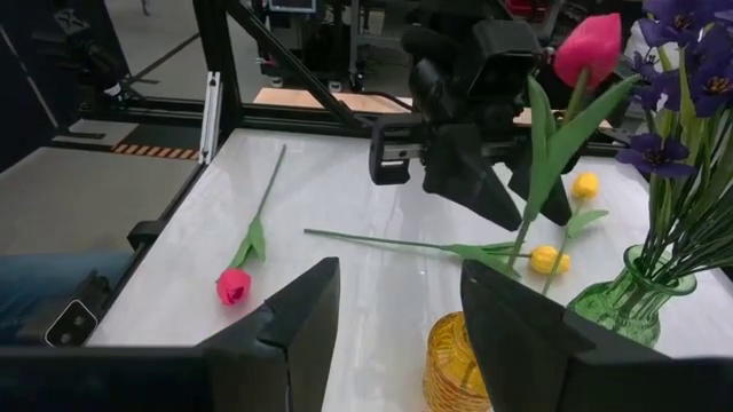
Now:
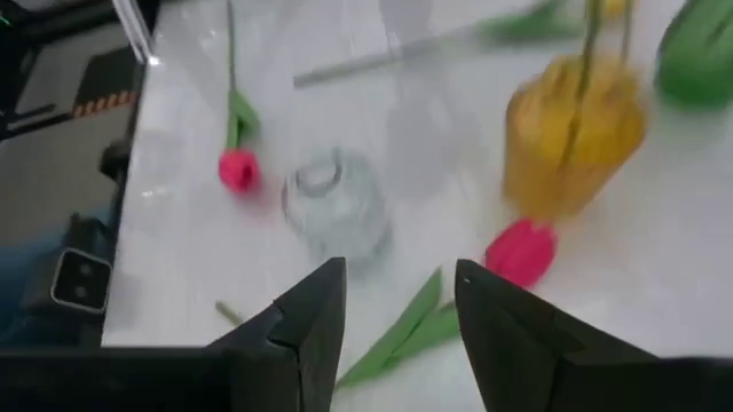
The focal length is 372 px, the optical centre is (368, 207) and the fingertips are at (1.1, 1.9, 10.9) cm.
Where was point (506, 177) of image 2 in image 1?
[424, 379]
